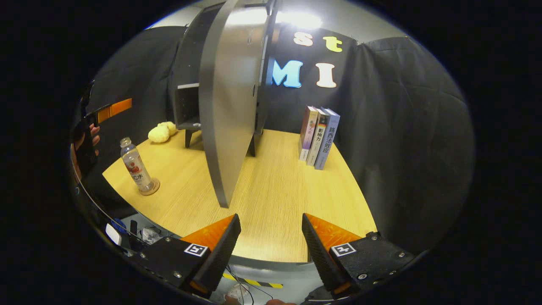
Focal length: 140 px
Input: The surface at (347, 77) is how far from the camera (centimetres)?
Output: about 84.7 cm
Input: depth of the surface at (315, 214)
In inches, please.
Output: about 12.5 in
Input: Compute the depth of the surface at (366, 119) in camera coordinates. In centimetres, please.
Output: about 77.2 cm
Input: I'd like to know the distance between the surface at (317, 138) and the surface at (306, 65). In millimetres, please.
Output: about 877 mm
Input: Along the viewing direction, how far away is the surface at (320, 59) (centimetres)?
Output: about 82.0 cm
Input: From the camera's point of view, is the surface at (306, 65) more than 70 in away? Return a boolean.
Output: false
